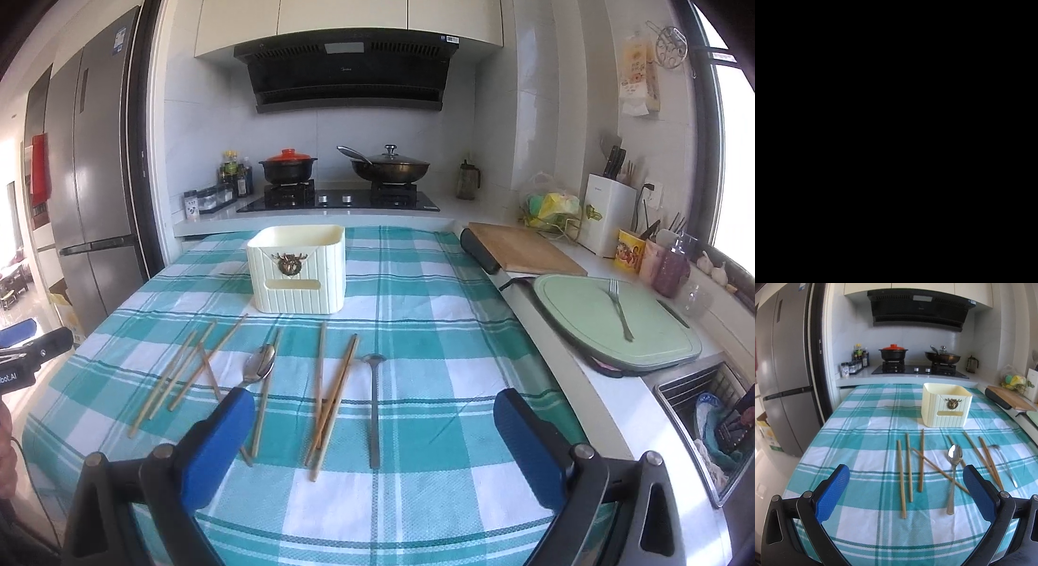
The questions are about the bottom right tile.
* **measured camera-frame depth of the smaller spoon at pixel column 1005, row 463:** 28.8 centimetres
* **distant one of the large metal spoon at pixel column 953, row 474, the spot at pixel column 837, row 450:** the spot at pixel column 837, row 450
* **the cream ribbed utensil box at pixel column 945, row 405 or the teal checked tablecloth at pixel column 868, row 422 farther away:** the teal checked tablecloth
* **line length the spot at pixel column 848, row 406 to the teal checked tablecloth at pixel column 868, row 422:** 18.9 centimetres
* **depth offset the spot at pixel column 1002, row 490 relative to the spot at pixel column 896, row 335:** -92.7 centimetres
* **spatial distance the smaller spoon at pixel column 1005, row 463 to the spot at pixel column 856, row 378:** 93.4 centimetres
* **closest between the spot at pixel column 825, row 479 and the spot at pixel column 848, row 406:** the spot at pixel column 825, row 479
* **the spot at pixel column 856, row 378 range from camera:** 85.9 centimetres
